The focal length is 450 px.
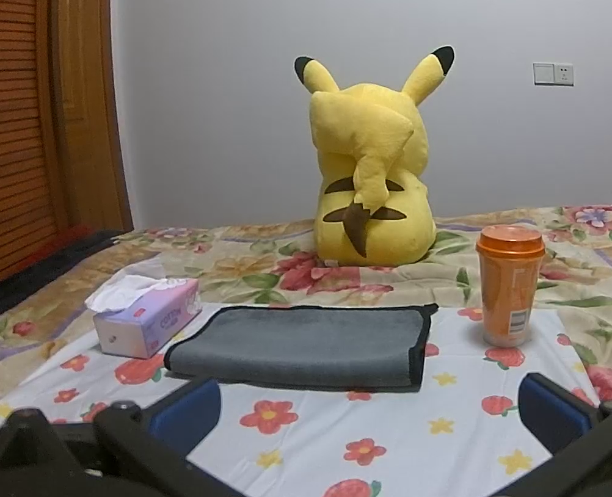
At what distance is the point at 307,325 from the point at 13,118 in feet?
2.899

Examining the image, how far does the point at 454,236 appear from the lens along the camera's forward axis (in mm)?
982

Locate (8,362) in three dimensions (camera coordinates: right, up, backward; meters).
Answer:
(-0.469, -0.165, -0.575)

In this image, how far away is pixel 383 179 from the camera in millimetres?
799

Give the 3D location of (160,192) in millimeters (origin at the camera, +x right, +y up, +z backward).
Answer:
(-715, 274, -2121)

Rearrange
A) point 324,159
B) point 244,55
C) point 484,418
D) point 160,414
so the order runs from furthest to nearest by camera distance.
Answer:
point 244,55 > point 324,159 > point 484,418 > point 160,414

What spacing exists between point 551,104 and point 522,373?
1525 mm

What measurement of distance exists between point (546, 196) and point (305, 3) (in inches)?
50.76

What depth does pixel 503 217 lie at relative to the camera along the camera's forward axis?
3.343ft

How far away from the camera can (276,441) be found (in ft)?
1.268

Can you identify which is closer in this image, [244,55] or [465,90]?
[465,90]

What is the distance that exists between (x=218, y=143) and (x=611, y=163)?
5.594 feet

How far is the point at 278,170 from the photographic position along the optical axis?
6.337ft

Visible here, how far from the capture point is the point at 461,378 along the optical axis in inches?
17.55

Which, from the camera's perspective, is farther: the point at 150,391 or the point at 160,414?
the point at 150,391

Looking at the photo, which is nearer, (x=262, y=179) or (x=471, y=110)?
(x=471, y=110)

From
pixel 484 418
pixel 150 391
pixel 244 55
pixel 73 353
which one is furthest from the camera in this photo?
pixel 244 55

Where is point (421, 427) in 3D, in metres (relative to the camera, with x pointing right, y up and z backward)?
(0.102, -0.163, -0.380)

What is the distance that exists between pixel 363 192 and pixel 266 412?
1.547 ft

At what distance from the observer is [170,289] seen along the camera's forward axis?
638 mm

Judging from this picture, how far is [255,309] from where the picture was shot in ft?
2.177

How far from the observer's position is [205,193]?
205.7cm

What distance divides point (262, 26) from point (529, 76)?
1.121 meters
